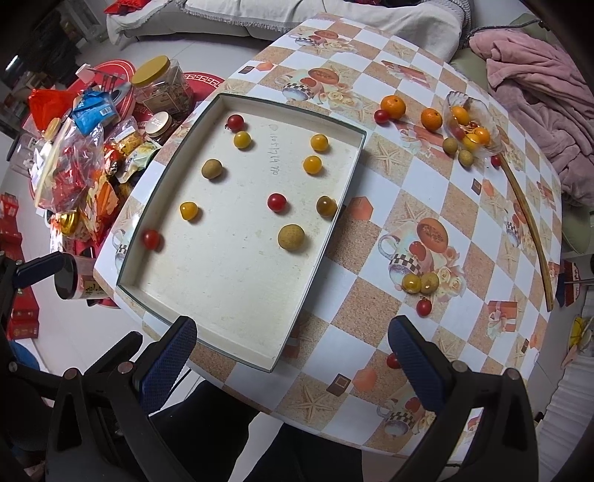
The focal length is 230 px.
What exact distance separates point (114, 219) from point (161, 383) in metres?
0.488

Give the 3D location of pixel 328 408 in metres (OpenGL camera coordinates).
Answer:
(0.044, -0.183, -0.222)

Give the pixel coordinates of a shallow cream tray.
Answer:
(313, 265)

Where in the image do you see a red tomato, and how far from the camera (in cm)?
[151, 239], 23.9 cm

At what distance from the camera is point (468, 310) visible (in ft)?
0.780

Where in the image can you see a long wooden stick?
(530, 223)

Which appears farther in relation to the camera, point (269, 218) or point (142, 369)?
point (269, 218)

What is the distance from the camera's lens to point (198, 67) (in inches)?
38.58

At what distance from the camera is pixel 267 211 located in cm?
25.6

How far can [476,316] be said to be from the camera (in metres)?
0.236

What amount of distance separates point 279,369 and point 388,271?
0.550 ft

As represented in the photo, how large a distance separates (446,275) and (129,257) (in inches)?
15.69

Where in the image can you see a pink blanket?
[538,93]

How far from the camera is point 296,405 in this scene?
0.224m

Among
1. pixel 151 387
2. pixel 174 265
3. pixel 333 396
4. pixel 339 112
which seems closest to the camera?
pixel 151 387

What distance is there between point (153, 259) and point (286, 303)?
0.176 metres

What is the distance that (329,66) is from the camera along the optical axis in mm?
295

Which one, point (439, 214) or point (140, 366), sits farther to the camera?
point (439, 214)

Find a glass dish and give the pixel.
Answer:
(472, 122)

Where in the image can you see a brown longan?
(290, 237)

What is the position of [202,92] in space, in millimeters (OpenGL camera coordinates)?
(-264, 477, -517)

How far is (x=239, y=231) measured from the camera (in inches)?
9.97

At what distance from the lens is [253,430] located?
0.741 m
